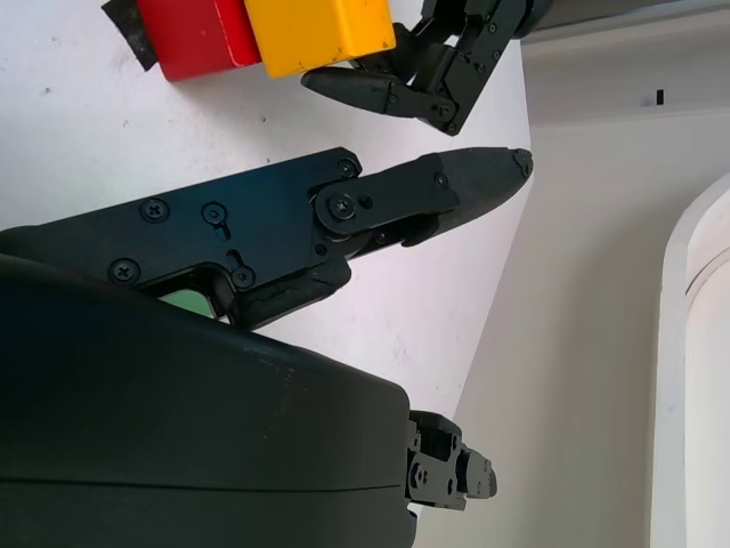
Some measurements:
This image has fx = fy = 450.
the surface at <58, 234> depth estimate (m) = 0.066
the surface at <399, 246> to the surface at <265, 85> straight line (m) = 0.228
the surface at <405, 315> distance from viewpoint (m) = 0.498
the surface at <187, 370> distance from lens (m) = 0.059
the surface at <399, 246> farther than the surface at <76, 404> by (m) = 0.421
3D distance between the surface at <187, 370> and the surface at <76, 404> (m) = 0.013
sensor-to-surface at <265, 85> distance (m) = 0.285
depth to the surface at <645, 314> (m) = 1.017
